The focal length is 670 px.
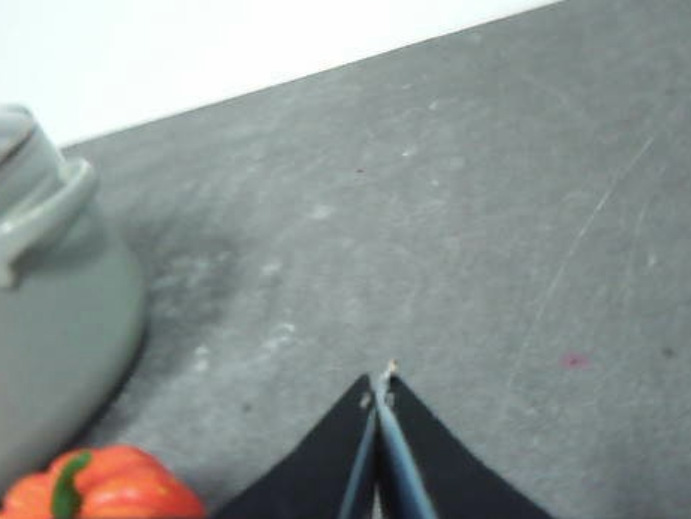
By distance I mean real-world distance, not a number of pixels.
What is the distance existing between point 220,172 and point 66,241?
28.7 centimetres

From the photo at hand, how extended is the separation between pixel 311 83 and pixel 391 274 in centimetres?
41.9

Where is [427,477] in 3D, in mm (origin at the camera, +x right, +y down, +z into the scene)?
(11, 29, 88)

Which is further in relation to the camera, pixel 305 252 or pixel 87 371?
pixel 305 252

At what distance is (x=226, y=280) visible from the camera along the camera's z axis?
1.476 ft

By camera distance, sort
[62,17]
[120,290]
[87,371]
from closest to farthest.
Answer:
[87,371] < [120,290] < [62,17]

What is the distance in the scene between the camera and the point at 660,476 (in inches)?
8.96

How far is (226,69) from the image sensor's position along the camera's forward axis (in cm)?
78.5

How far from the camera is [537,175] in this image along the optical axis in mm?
417

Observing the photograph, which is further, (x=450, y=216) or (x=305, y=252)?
(x=305, y=252)

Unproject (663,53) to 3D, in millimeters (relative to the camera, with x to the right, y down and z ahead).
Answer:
(237, -154, 496)

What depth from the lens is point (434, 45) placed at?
2.308 feet

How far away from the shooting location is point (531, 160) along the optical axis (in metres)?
0.436

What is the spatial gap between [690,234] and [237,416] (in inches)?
9.38

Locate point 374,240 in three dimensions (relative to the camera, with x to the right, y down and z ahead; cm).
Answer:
(1.9, -1.2, 42.6)

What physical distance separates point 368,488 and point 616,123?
1.274 feet

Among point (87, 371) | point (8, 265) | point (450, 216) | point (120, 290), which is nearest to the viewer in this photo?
point (8, 265)

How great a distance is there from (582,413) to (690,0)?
456 millimetres

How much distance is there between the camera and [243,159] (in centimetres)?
62.4

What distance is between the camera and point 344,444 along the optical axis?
97 millimetres

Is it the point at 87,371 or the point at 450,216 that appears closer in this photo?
the point at 87,371

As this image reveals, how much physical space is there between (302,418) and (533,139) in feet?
0.849

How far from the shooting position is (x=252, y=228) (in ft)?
1.641
